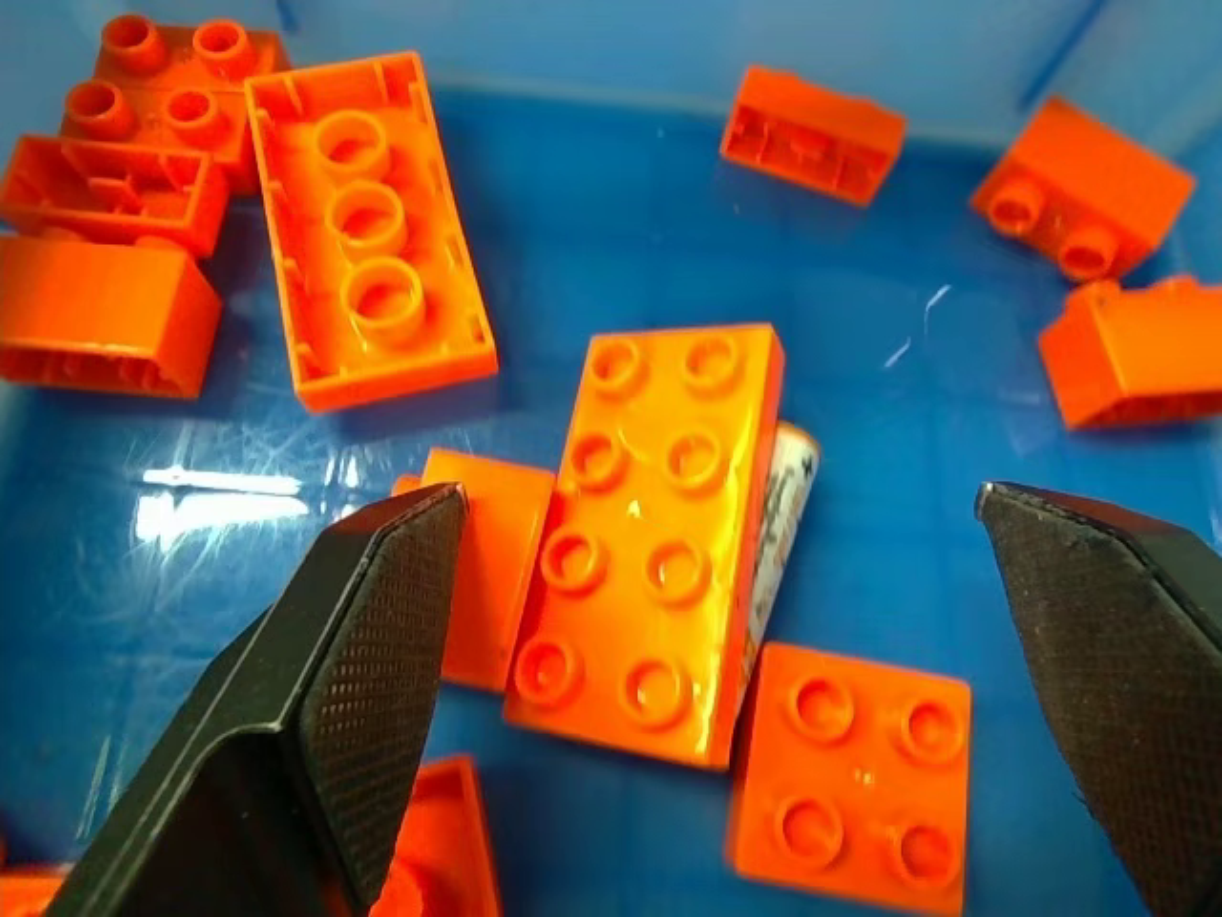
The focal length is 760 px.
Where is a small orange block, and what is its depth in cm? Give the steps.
Pixel: (850, 782)
Opposite edges: (740, 756), (967, 801)
Apparent size = √((967 − 740)² + (801 − 756)²) = 231 px
Actual size ≈ 3.0 cm
Depth = focal length × actual size / apparent size = 760 × 3.0 / 231 = 9.9 cm
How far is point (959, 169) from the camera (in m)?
0.154
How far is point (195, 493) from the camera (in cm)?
11.7
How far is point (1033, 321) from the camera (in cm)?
14.5
